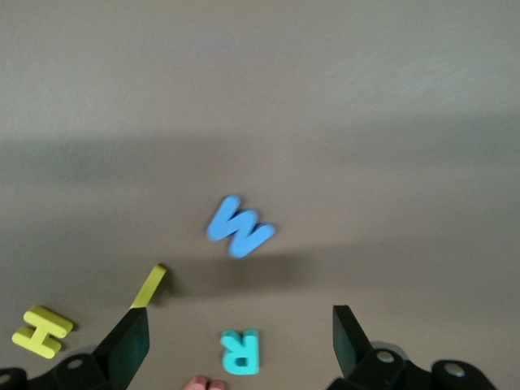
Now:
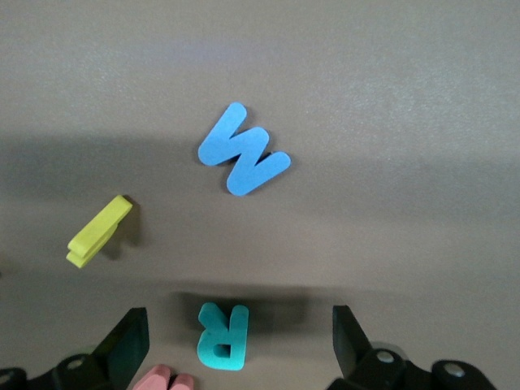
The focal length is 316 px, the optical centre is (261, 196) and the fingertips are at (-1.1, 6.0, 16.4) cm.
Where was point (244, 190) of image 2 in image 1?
[243, 253]
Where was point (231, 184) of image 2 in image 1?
[233, 251]
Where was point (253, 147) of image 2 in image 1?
[245, 225]
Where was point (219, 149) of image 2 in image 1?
[221, 229]
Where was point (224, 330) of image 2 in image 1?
[240, 347]
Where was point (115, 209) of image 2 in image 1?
[156, 275]
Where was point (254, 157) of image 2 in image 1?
[247, 231]
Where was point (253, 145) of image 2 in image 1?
[245, 223]
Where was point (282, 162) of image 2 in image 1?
[268, 231]
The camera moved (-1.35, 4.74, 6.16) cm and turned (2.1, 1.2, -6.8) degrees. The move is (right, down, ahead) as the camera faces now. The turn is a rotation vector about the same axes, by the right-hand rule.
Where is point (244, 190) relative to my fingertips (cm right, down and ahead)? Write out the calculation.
Match in image 1: (243, 253)
Lens distortion: small
With the camera's turn undone = (243, 253) rotated by (-2.1, -1.2, 6.8) degrees = (229, 262)
Shift in y = 262 − 190 = 72 px
Pixels from centre = 262 − 196 = 66 px
Depth = (focal length × move down − pixels from centre × move ahead) / shift = (316 × 4.74 − 66 × 6.16) / 72 = (1497.84 − 406.56) / 72 = 1091.28 / 72 = 15.2 cm
Right of the camera = (x − centre x) × depth / focal length = (244 − 261) × 15.2 / 316 = -0.8 cm
Down from the camera = (y − centre y) × depth / focal length = (190 − 196) × 15.2 / 316 = -0.3 cm
Offset = (right, down, depth) − fingertips = (-0.8, -0.3, 15.2) − (-1.1, 6.0, 16.4) = (0.3, -6.3, -1.2) cm
Between the fingers? no
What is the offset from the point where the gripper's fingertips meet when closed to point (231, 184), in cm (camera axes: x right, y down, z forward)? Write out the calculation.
Match in image 1: (233, 251)
Lens distortion: small
With the camera's turn undone = (233, 251) rotated by (-2.1, -1.2, 6.8) degrees = (219, 259)
Shift in y = 259 − 184 = 75 px
Pixels from centre = 259 − 196 = 63 px
Depth = (focal length × move down − pixels from centre × move ahead) / shift = (316 × 4.74 − 63 × 6.16) / 75 = (1497.84 − 388.08) / 75 = 1109.76 / 75 = 14.8 cm
Right of the camera = (x − centre x) × depth / focal length = (231 − 261) × 14.8 / 316 = -1.4 cm
Down from the camera = (y − centre y) × depth / focal length = (184 − 196) × 14.8 / 316 = -0.6 cm
Offset = (right, down, depth) − fingertips = (-1.4, -0.6, 14.8) − (-1.1, 6.0, 16.4) = (-0.3, -6.6, -1.6) cm
Between the fingers? no
